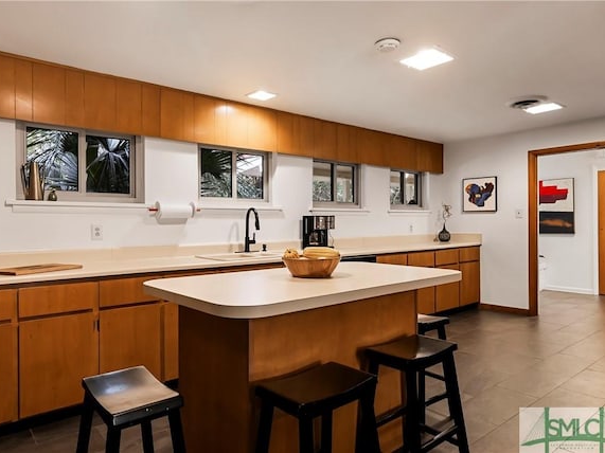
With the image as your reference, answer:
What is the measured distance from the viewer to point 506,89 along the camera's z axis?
369 centimetres

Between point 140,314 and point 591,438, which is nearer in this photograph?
point 591,438

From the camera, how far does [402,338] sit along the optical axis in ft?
7.19

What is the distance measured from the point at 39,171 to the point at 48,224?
0.37m

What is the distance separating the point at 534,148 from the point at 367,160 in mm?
2040

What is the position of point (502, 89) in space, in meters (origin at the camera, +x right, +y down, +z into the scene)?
(1.68, -1.15, 3.68)

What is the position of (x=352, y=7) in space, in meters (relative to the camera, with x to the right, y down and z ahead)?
(0.26, -1.13, 2.24)

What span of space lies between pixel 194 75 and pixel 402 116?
7.64 feet

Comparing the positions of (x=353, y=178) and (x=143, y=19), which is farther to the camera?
(x=353, y=178)

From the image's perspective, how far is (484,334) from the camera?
4.42 meters

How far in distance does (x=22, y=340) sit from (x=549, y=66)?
3855 millimetres

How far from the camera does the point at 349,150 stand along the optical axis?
493 centimetres

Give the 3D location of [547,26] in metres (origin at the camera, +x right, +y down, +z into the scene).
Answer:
(1.40, -1.14, 2.52)

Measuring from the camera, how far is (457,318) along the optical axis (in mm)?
5224

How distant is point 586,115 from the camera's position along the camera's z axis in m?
4.66

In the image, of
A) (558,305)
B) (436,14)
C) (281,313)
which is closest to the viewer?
(281,313)

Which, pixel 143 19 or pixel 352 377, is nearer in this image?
pixel 352 377

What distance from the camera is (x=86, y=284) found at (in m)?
2.55

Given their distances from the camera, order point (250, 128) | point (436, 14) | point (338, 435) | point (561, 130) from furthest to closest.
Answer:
point (561, 130) → point (250, 128) → point (436, 14) → point (338, 435)

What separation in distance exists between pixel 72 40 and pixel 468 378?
11.5ft

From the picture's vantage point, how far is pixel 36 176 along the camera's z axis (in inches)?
113

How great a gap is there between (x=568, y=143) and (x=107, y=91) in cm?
483

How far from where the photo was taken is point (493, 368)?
341cm
